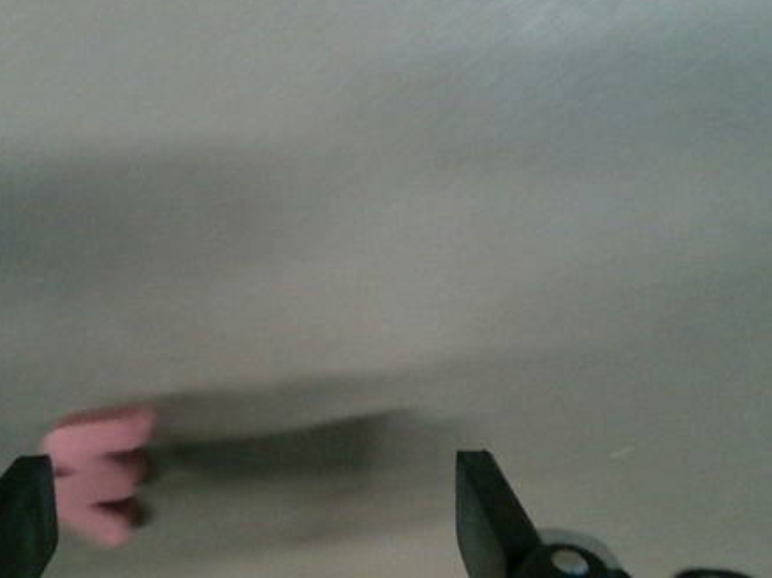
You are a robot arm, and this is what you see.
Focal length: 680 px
[request] Swinging the camera to the right, is the pink letter lost from view later or earlier than the middle of the current shot?
[reply] earlier
[request] If the camera rolled a half turn around its lens axis, which side of the image would the pink letter be on, right or left?
[reply] right
